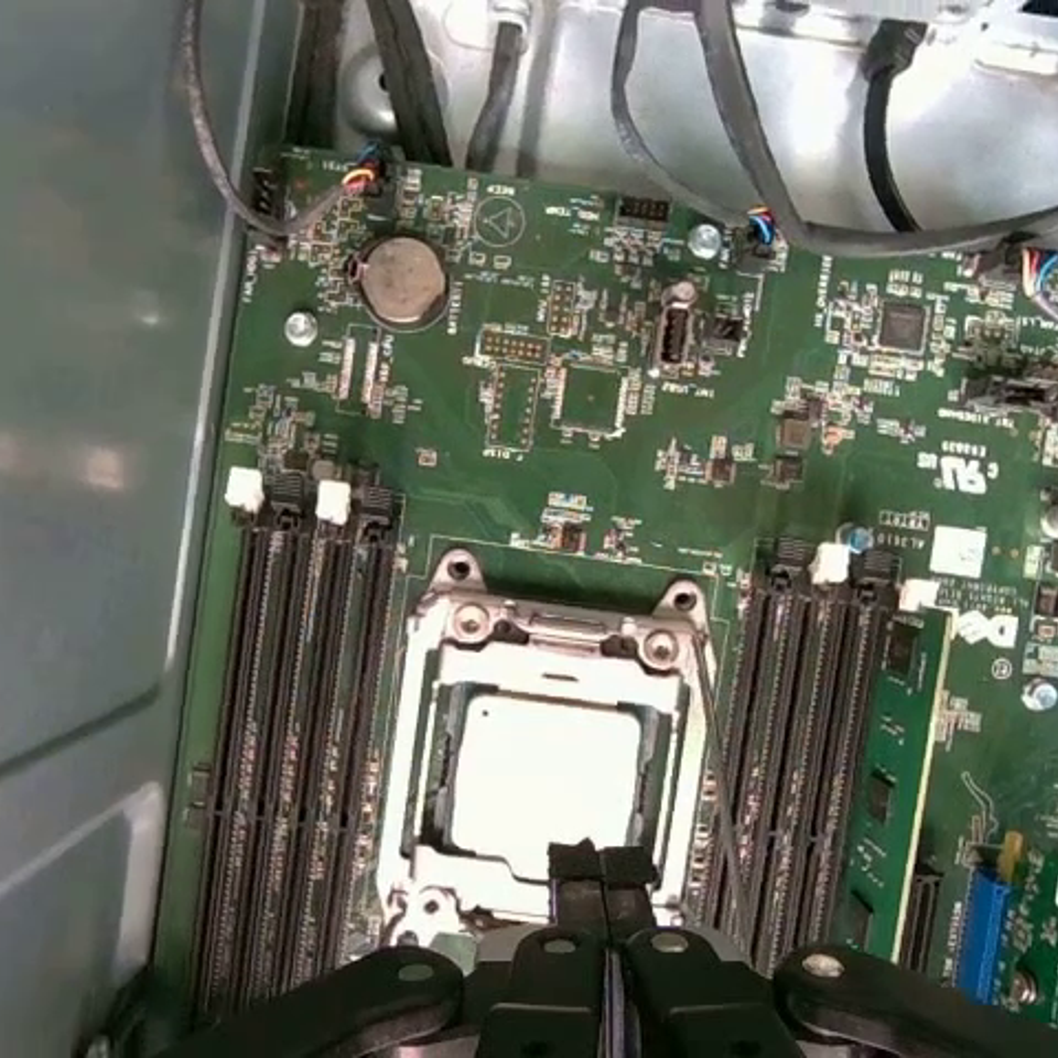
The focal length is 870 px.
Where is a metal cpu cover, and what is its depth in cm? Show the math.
Position in the image: (549, 721)
Opposite edges: (396, 727), (703, 762)
Size in the image = √((703 - 396)² + (762 - 727)²) = 309 px
True size ≈ 7.6 cm
Distance from the camera = focal length · true size / size in the image = 870 · 7.6 / 309 = 21.4 cm
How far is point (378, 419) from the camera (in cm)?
21.3
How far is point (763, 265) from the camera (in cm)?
21.3
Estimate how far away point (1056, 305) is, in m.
0.22
